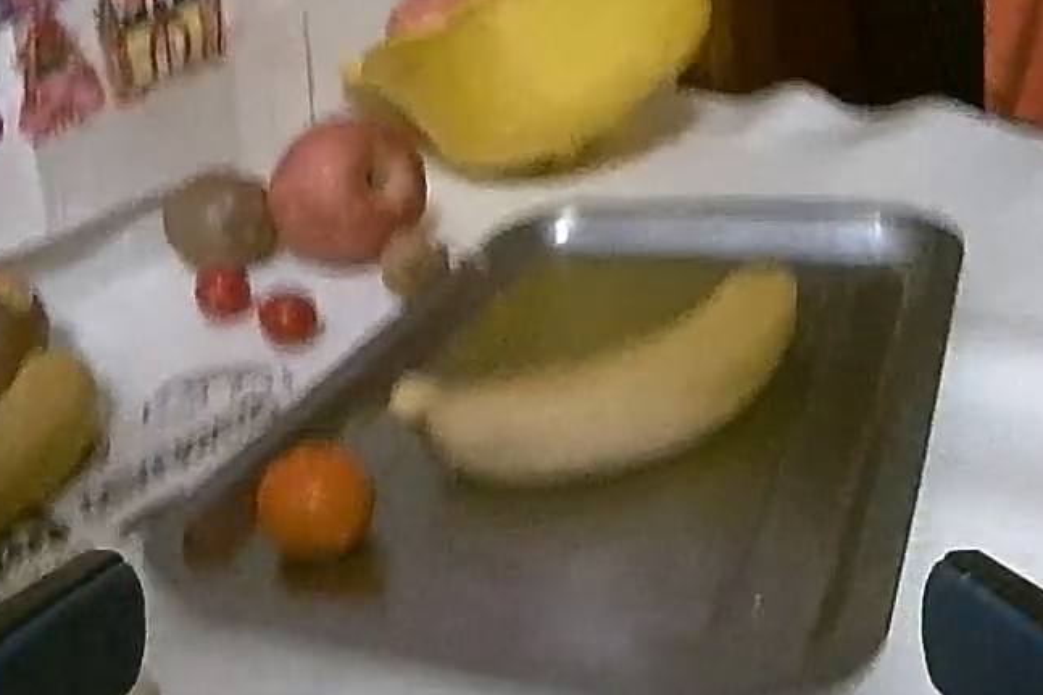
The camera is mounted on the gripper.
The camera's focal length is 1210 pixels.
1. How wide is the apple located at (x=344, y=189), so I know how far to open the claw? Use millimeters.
About 72 mm.
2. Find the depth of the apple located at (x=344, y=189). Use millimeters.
About 530 mm.
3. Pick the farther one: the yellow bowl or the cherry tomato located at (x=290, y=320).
The yellow bowl.
